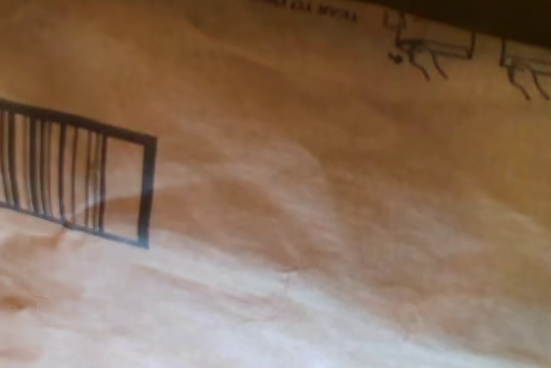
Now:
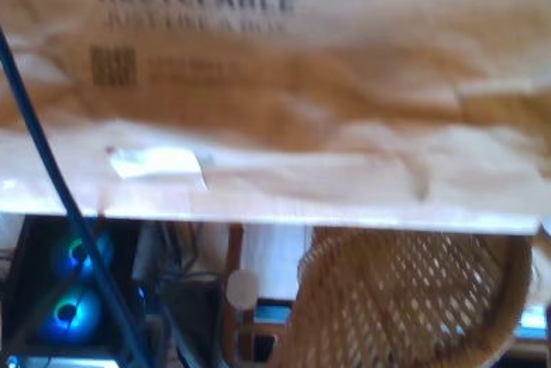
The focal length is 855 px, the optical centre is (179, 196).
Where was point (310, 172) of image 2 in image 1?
out of view
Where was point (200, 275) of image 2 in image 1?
out of view
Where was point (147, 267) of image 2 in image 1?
out of view
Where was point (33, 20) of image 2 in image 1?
out of view
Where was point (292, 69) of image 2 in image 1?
out of view
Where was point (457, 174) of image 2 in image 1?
out of view
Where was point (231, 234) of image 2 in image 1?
out of view
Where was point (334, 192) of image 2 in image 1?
out of view
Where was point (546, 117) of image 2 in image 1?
out of view
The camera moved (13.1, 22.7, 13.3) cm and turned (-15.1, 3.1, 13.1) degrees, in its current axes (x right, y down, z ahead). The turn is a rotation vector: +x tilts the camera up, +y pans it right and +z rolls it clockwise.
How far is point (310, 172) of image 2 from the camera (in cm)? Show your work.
Same point in image 1: out of view, so can't triangulate
Depth by eye ≈ 47.0 cm
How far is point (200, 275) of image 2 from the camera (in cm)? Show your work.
Same point in image 1: out of view, so can't triangulate
Depth by eye ≈ 211.4 cm
